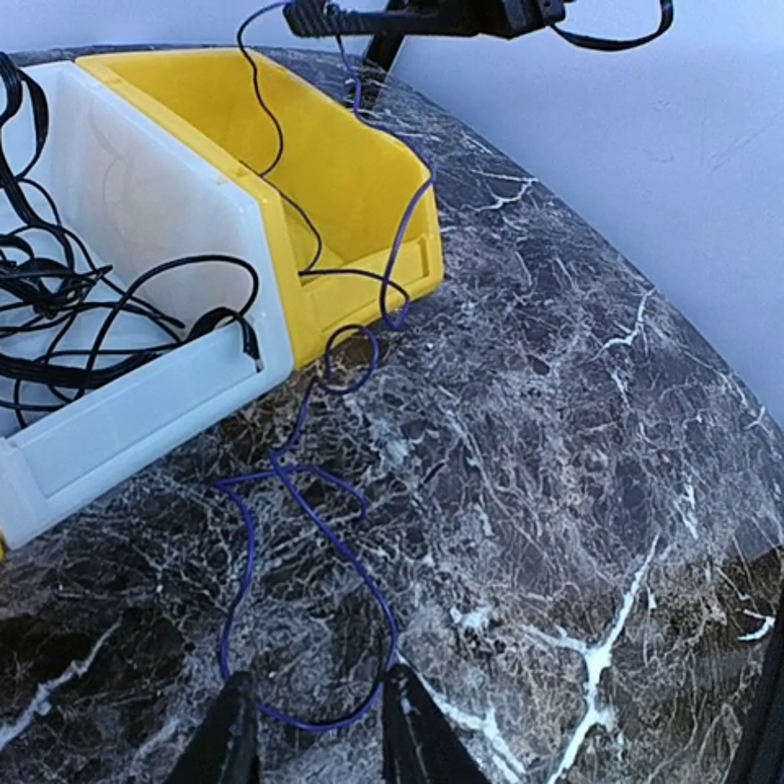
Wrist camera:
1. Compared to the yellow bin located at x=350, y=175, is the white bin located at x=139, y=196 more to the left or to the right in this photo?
Left.
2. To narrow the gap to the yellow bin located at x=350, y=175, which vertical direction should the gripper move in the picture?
Up.
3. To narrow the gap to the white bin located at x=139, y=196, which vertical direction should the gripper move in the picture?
Up.
